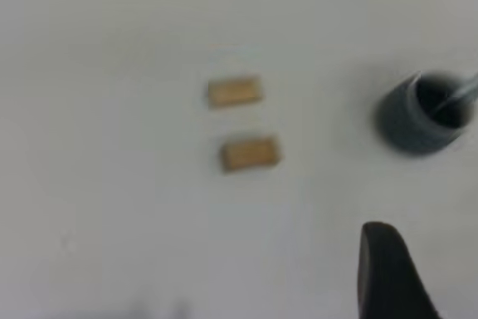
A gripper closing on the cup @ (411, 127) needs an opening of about 103 mm.
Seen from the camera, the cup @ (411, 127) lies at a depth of 589 mm.
